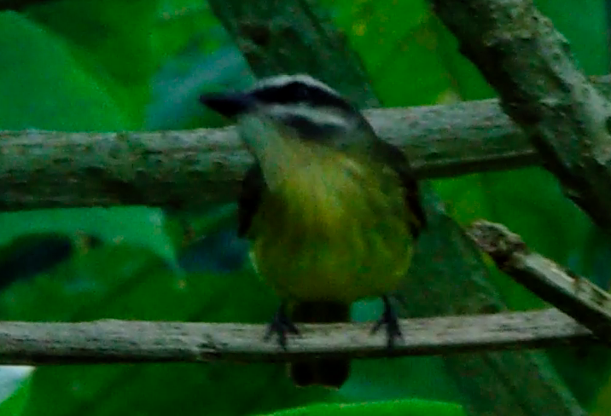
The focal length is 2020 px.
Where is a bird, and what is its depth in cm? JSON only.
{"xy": [320, 210], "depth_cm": 66.0}
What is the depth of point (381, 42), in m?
0.759
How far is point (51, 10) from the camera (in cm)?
73.1
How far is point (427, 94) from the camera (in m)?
0.756
